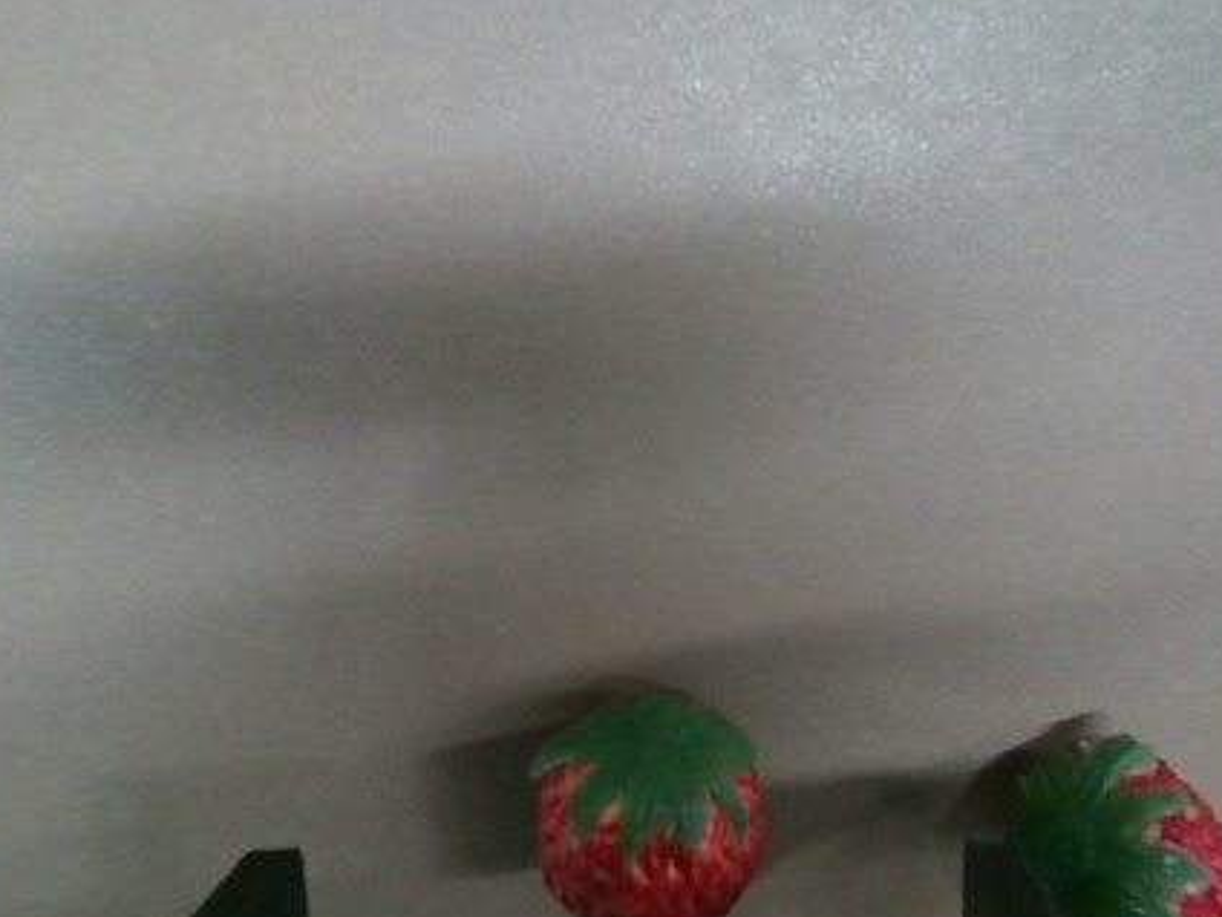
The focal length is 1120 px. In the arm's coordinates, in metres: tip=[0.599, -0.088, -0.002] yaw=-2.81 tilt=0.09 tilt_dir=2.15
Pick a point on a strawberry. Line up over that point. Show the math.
Strawberry: at (649, 797)
Spot straight below the gripper: (636, 863)
Offset right in the image ≈ 0.003 m
Offset up in the image ≈ 0.021 m
Image right, in the arm's axes = (cos(yaw), sin(yaw)) = (cos(-2.81), sin(-2.81)) = (-0.946, -0.326)
Image up, in the arm's axes = (-sin(yaw), cos(yaw)) = (0.326, -0.946)
Move = offset right × image right + offset up × image up = 0.003 × (-0.946, -0.326) + 0.021 × (0.326, -0.946) = (0.004, -0.021) m
Goal = tip + move = (0.599, -0.088) + (0.004, -0.021) = (0.603, -0.109) m
Distance to move = √(0.004² + (-0.021)²) = 0.021 m
Lined up already (within 0.02 m)? 0.021 ≥ 0.02, so no
